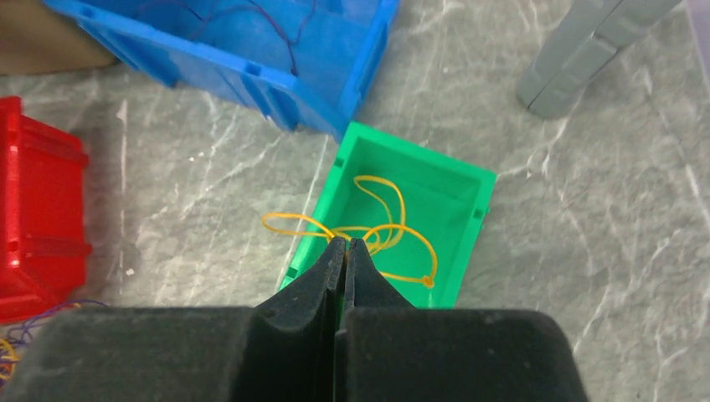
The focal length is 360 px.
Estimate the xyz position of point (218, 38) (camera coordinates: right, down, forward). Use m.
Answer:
(-0.151, -0.170, 0.380)

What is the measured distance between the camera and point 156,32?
0.860ft

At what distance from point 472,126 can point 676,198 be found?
209 mm

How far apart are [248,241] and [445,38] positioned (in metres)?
0.289

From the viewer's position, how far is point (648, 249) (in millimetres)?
341

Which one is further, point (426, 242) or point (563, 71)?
point (426, 242)

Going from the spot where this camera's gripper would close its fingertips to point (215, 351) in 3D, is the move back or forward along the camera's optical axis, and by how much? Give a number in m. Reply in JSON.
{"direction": "back", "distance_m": 0.118}

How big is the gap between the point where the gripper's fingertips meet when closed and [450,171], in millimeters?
153

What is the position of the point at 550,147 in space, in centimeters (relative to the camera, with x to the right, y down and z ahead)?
(18.8, -5.1, 35.9)

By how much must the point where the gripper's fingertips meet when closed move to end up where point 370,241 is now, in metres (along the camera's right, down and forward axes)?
(0.014, 0.021, 0.193)

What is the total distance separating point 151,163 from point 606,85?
469mm

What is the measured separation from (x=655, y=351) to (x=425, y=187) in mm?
255

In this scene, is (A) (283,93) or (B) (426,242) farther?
(B) (426,242)

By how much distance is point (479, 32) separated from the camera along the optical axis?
38.2cm

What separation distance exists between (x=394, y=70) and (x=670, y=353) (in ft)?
1.210

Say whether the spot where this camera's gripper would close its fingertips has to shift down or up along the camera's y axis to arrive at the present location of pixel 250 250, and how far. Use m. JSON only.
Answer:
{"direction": "down", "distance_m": 0.030}

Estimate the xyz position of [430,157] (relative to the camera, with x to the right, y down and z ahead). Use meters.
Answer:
(0.053, -0.032, 0.276)

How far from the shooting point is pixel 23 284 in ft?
0.916

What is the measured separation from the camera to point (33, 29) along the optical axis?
0.299m

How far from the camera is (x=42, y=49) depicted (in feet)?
1.073

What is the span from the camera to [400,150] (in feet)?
0.909

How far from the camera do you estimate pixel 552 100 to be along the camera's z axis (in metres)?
0.324

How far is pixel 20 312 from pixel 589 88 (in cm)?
56.4

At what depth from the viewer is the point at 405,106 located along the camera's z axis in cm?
36.8
